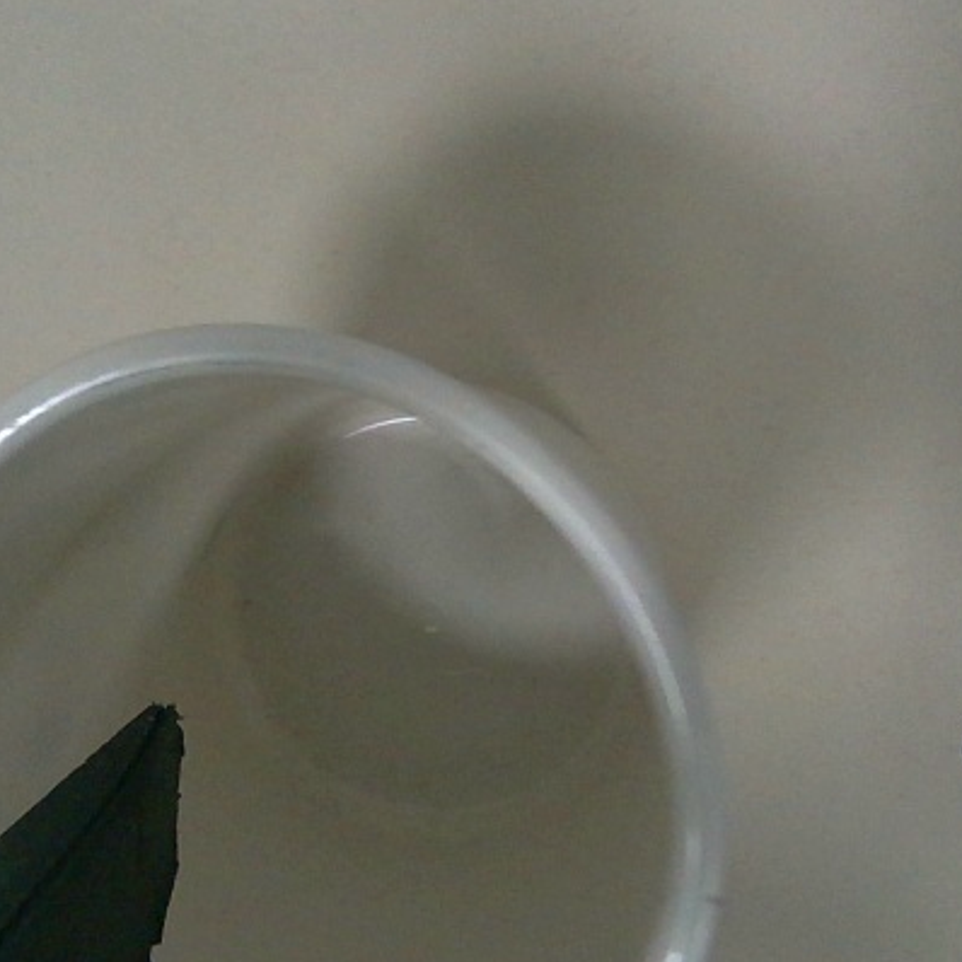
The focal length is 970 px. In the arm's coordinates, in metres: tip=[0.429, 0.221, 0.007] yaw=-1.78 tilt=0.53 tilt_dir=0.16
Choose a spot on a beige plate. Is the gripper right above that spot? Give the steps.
Beige plate: at (827, 204)
Going straight down, the gripper lands at: (582, 607)
Gap right in the picture ≈ 0.039 m
Gap up in the picture ≈ 0.070 m
Picture right, in the arm's axes = (cos(yaw), sin(yaw)) = (cos(-1.78), sin(-1.78)) = (-0.208, -0.978)
Picture up, in the arm's axes = (-sin(yaw), cos(yaw)) = (0.978, -0.208)
Move = gap right · picture right + gap up · picture up = 0.039 · (-0.208, -0.978) + 0.070 · (0.978, -0.208) = (0.060, -0.053) m
New position = tip + move = (0.429, 0.221) + (0.060, -0.053) = (0.489, 0.168) m
Distance to move = √(0.060² + (-0.053)²) = 0.080 m
Lined up (within 0.02 m)? 0.080 ≥ 0.02, so no
